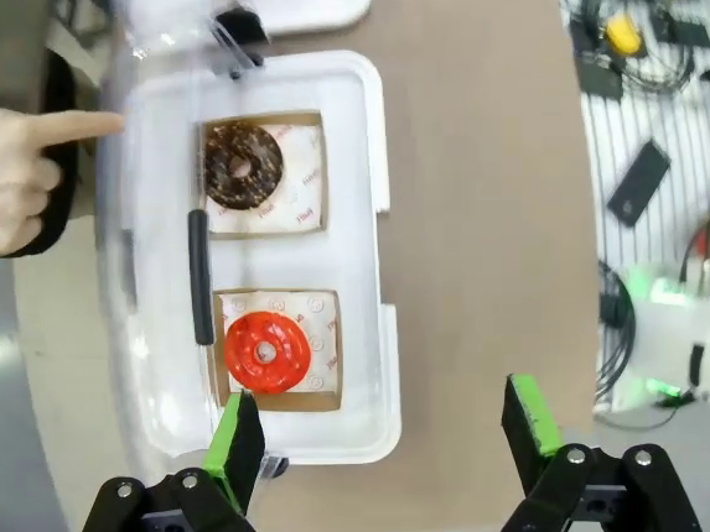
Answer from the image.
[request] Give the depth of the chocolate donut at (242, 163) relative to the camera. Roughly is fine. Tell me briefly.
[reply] Along the camera's viewing axis, the chocolate donut at (242, 163) is 46cm out.
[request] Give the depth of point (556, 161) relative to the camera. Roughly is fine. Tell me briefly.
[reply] Along the camera's viewing axis, point (556, 161) is 47cm out.
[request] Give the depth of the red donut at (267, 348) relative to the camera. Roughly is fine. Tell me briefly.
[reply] Along the camera's viewing axis, the red donut at (267, 348) is 46cm out.
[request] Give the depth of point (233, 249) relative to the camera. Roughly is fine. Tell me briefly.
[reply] Along the camera's viewing axis, point (233, 249) is 48cm out.
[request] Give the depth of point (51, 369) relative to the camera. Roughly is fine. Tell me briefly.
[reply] Along the camera's viewing axis, point (51, 369) is 144cm out.
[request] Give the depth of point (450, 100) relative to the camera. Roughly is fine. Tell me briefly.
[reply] Along the camera's viewing axis, point (450, 100) is 48cm out.
